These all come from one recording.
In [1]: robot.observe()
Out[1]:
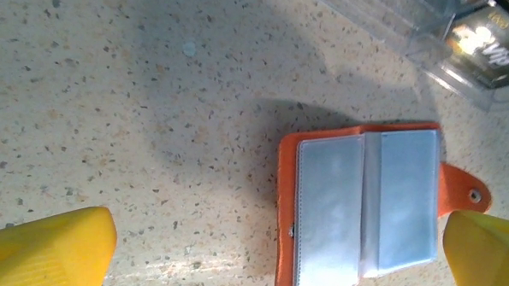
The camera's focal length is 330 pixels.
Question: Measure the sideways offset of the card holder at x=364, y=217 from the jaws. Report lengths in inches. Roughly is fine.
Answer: Right by 2 inches.

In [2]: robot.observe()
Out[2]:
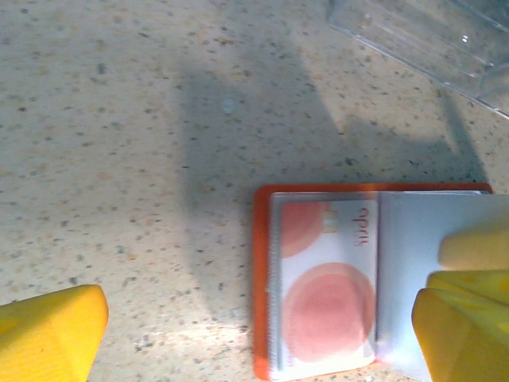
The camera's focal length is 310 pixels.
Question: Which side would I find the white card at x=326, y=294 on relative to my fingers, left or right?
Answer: Right.

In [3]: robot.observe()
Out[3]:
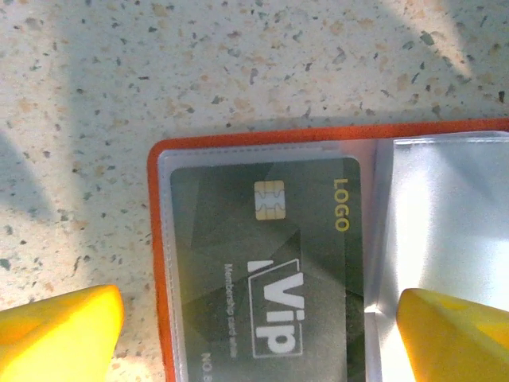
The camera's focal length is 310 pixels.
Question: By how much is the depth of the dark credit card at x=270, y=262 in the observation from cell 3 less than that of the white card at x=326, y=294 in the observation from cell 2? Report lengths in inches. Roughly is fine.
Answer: 3 inches.

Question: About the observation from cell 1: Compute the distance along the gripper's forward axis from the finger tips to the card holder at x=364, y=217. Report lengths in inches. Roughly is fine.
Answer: 3 inches.

